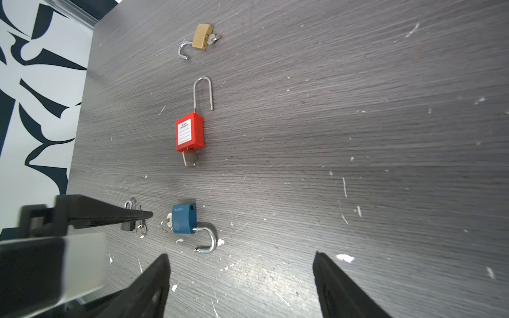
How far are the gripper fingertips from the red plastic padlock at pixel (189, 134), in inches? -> 7.6
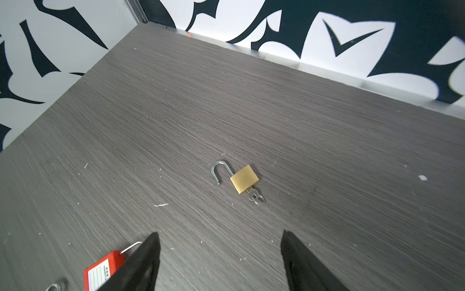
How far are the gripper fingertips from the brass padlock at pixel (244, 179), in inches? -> 6.0
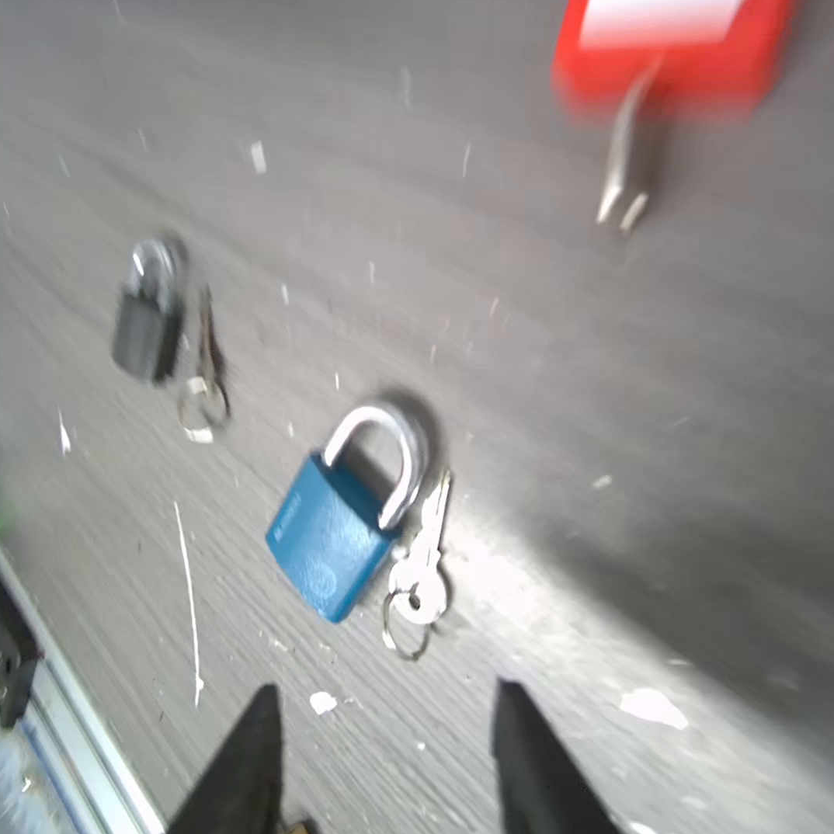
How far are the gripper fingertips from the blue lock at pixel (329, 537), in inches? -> 2.6
